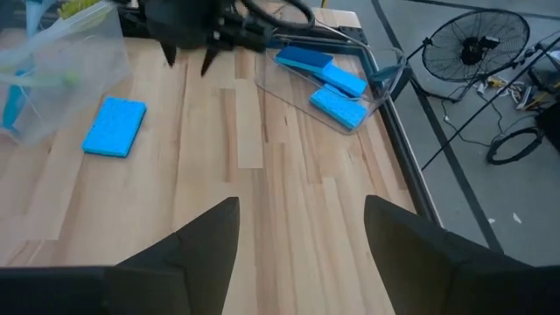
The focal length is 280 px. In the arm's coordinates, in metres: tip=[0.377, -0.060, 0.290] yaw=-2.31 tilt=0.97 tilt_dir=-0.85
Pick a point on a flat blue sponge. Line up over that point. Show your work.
Flat blue sponge: at (115, 127)
Spot straight below the gripper: (245, 306)
Offset right in the picture ≈ -0.222 m
Offset up in the picture ≈ 0.241 m
Picture right, in the arm's axes = (cos(yaw), sin(yaw)) = (cos(-2.31), sin(-2.31)) = (-0.674, -0.739)
Picture up, in the arm's axes = (-sin(yaw), cos(yaw)) = (0.739, -0.674)
Move = offset right * picture right + offset up * picture up = -0.222 * (-0.674, -0.739) + 0.241 * (0.739, -0.674) = (0.328, 0.002) m
New position = tip + move = (0.377, -0.060) + (0.328, 0.002) = (0.705, -0.058) m
Distance to move = sqrt(0.328^2 + 0.002^2) = 0.328 m
Already lined up (within 0.02 m)? 0.328 >= 0.02, so no
